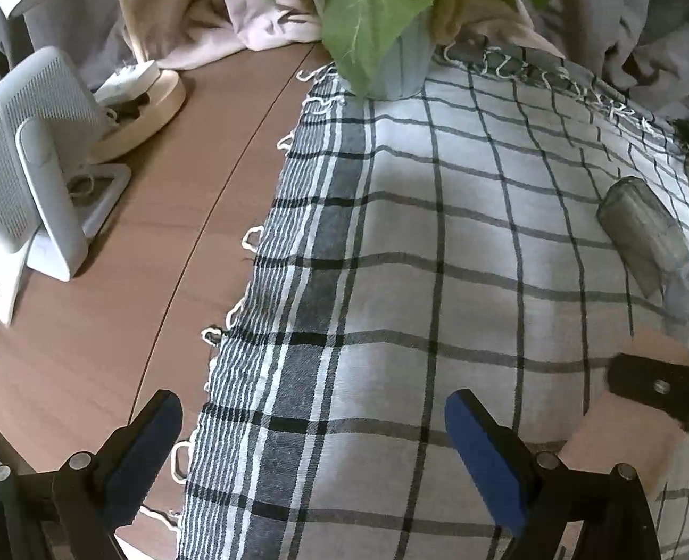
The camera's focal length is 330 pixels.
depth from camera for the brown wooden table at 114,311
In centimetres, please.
about 21.4 centimetres
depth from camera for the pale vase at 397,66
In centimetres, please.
about 26.8 centimetres
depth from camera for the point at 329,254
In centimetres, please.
about 22.1 centimetres
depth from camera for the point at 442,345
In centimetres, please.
about 19.1 centimetres
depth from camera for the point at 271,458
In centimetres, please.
about 16.3 centimetres
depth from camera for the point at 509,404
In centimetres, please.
about 17.3 centimetres
